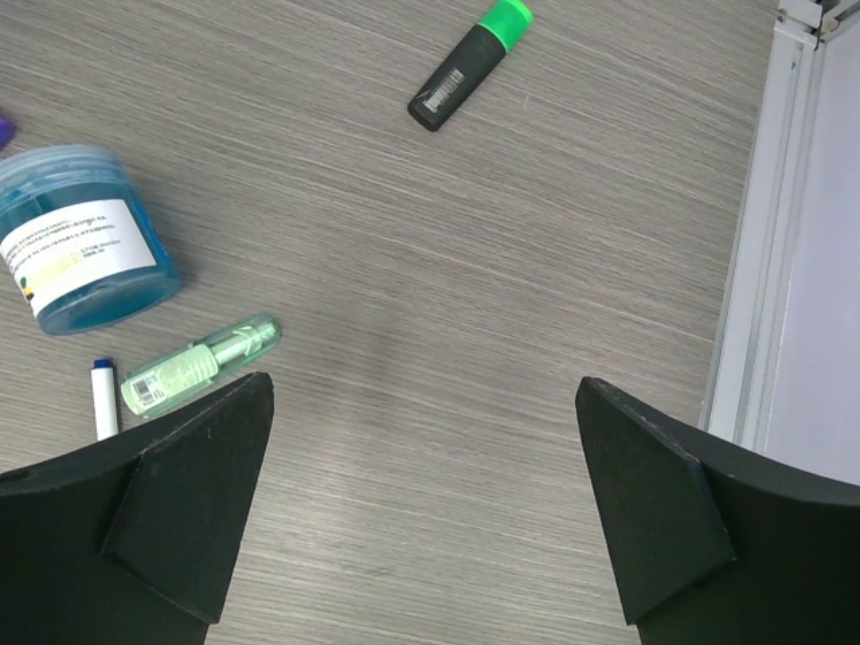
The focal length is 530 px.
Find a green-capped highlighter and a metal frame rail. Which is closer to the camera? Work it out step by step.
Green-capped highlighter: pixel (469, 69), depth ≈ 33.3 cm
Metal frame rail: pixel (753, 269), depth ≈ 39.4 cm
Depths: 33.3 < 39.4
Closer: green-capped highlighter
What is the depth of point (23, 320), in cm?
27.8
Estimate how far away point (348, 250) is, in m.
0.319
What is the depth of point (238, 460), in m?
0.123
